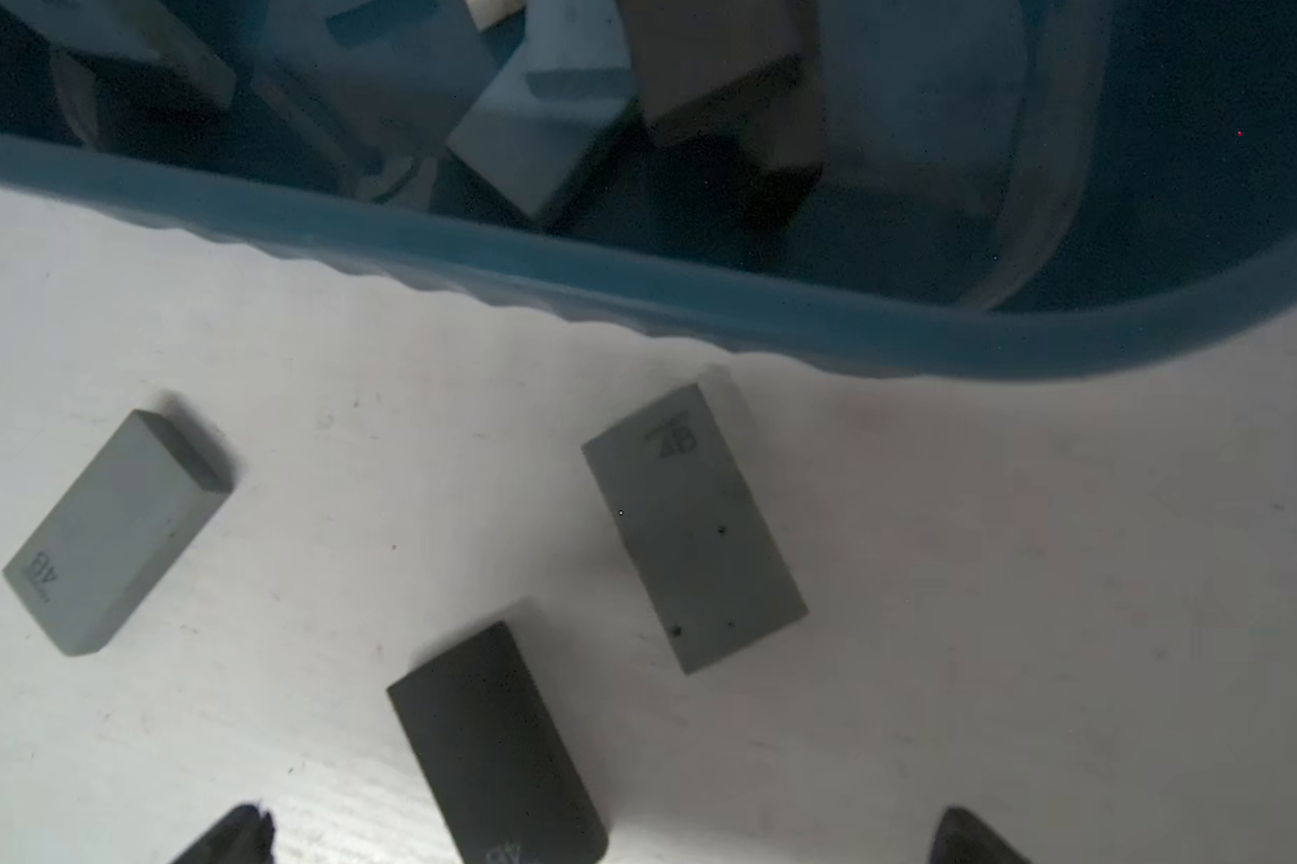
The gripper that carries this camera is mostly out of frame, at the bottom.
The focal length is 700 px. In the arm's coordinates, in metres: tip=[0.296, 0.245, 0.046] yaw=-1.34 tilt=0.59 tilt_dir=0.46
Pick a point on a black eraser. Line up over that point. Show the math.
Black eraser: pixel (493, 759)
Going straight down, the gripper lands at: (624, 753)
Error right in the picture ≈ -0.024 m
Error up in the picture ≈ 0.000 m
Picture right, in the arm's axes = (cos(yaw), sin(yaw)) = (cos(-1.34), sin(-1.34)) = (0.229, -0.973)
Picture up, in the arm's axes = (-sin(yaw), cos(yaw)) = (0.973, 0.229)
Move = error right × picture right + error up × picture up = -0.024 × (0.229, -0.973) + 0.000 × (0.973, 0.229) = (-0.005, 0.023) m
New position = tip + move = (0.296, 0.245) + (-0.005, 0.023) = (0.291, 0.268) m
Length of the move = √((-0.005)² + 0.023²) = 0.024 m
Lined up already (within 0.02 m)? 0.024 ≥ 0.02, so no
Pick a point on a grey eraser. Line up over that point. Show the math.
Grey eraser: pixel (145, 494)
Going straight down, the gripper lands at: (624, 753)
Error right in the picture ≈ -0.100 m
Error up in the picture ≈ 0.046 m
Picture right, in the arm's axes = (cos(yaw), sin(yaw)) = (cos(-1.34), sin(-1.34)) = (0.229, -0.973)
Picture up, in the arm's axes = (-sin(yaw), cos(yaw)) = (0.973, 0.229)
Move = error right × picture right + error up × picture up = -0.100 × (0.229, -0.973) + 0.046 × (0.973, 0.229) = (0.022, 0.108) m
New position = tip + move = (0.296, 0.245) + (0.022, 0.108) = (0.318, 0.353) m
Length of the move = √(0.022² + 0.108²) = 0.110 m
Lined up already (within 0.02 m)? 0.110 ≥ 0.02, so no
